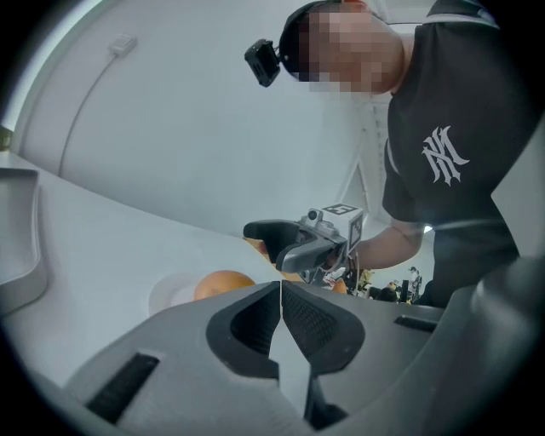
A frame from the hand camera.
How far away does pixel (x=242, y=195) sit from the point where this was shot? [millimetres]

651 mm.

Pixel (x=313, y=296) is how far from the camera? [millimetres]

74 mm.

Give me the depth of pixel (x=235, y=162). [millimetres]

570 mm.

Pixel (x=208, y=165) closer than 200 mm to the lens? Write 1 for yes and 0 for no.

0

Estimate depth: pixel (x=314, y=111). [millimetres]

782 mm.

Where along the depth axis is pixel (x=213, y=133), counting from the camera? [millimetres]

461 mm.

